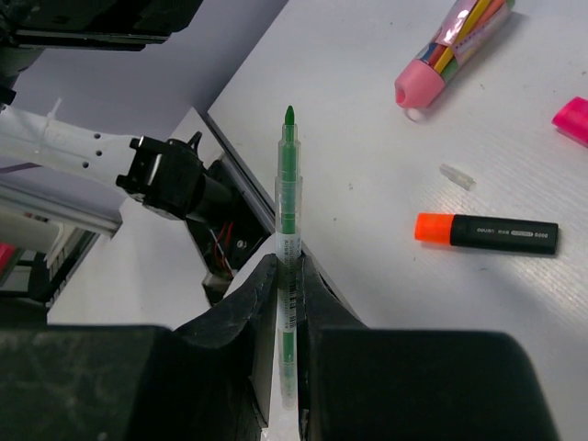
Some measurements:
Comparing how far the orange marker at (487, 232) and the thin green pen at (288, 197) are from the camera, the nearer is the thin green pen.
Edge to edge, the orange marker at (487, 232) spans 1.0 inches.
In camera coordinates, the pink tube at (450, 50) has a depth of 13.2 inches.
